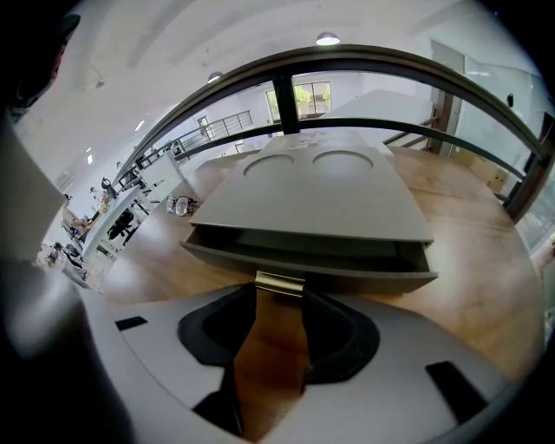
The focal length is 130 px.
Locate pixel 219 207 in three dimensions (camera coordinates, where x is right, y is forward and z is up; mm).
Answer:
(-66, 140, 15)

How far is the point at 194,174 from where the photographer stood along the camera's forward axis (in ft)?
1.443

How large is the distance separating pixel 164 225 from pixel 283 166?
0.971 ft

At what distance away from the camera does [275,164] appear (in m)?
0.191

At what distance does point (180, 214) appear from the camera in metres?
0.248

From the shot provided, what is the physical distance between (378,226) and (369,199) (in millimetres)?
31

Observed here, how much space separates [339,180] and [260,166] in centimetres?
12.2

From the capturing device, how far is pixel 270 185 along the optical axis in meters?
0.150

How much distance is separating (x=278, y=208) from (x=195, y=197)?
27.4 centimetres

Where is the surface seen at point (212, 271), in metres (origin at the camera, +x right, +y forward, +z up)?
(-0.082, 0.146, -0.063)

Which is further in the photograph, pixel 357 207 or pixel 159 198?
pixel 159 198

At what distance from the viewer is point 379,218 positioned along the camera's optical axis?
0.291 feet

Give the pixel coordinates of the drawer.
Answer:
(303, 254)

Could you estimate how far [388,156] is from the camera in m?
0.167

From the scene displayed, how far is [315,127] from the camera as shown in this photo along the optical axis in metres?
0.370

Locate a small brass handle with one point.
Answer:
(279, 284)

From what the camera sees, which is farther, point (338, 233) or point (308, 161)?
point (308, 161)

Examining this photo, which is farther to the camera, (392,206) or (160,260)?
(160,260)

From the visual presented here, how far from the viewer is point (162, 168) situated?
1.644 feet
